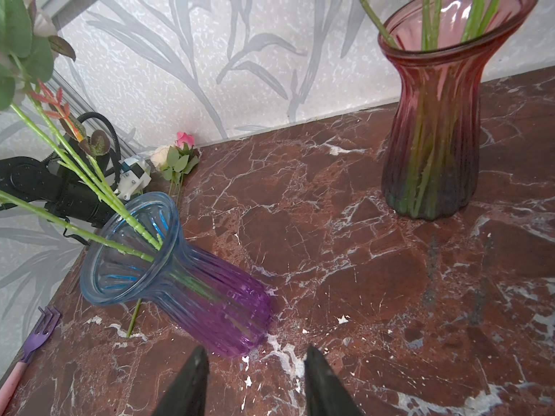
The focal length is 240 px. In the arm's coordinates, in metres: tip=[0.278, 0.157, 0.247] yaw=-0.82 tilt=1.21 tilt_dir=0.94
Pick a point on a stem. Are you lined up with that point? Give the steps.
Stem: at (132, 323)
Spot straight below the gripper: (348, 406)
Gap right in the picture ≈ -0.358 m
Gap up in the picture ≈ 0.131 m
Picture right, in the arm's axes = (cos(yaw), sin(yaw)) = (cos(-0.82), sin(-0.82)) = (0.682, -0.731)
Picture up, in the arm's axes = (-sin(yaw), cos(yaw)) = (0.731, 0.682)
Move = gap right × picture right + gap up × picture up = -0.358 × (0.682, -0.731) + 0.131 × (0.731, 0.682) = (-0.148, 0.351) m
Goal = tip + move = (0.278, 0.157) + (-0.148, 0.351) = (0.130, 0.508) m
Distance to move = √((-0.148)² + 0.351²) = 0.381 m
Lined up (within 0.02 m)? 0.381 ≥ 0.02, so no
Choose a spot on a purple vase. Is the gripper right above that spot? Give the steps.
Purple vase: at (207, 293)
Spot straight below the gripper: (348, 406)
Gap right in the picture ≈ -0.096 m
Gap up in the picture ≈ 0.082 m
Picture right, in the arm's axes = (cos(yaw), sin(yaw)) = (cos(-0.82), sin(-0.82)) = (0.682, -0.731)
Picture up, in the arm's axes = (-sin(yaw), cos(yaw)) = (0.731, 0.682)
Move = gap right × picture right + gap up × picture up = -0.096 × (0.682, -0.731) + 0.082 × (0.731, 0.682) = (-0.006, 0.126) m
Goal = tip + move = (0.278, 0.157) + (-0.006, 0.126) = (0.272, 0.283) m
Distance to move = √((-0.006)² + 0.126²) = 0.126 m
Lined up (within 0.02 m)? 0.126 ≥ 0.02, so no
